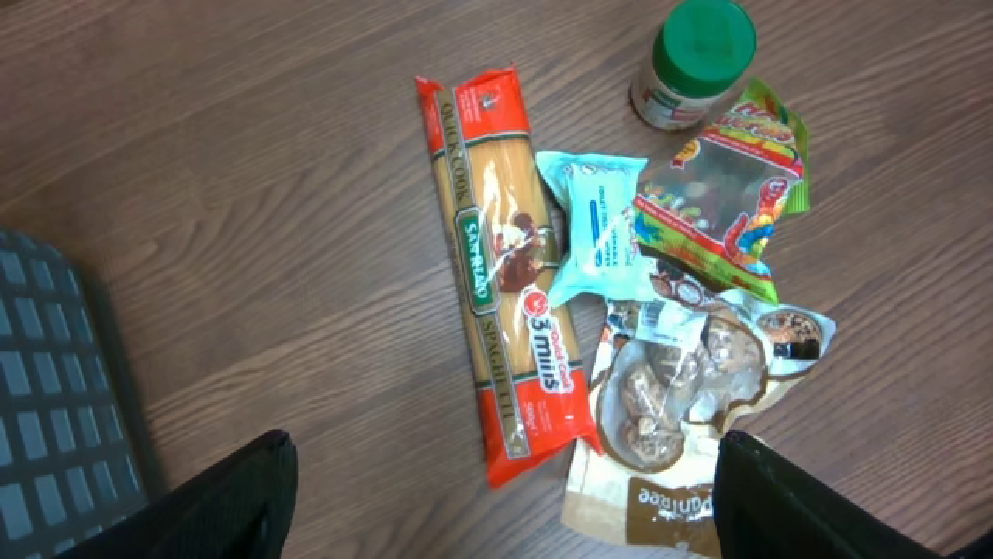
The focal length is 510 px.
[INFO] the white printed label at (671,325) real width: 4cm
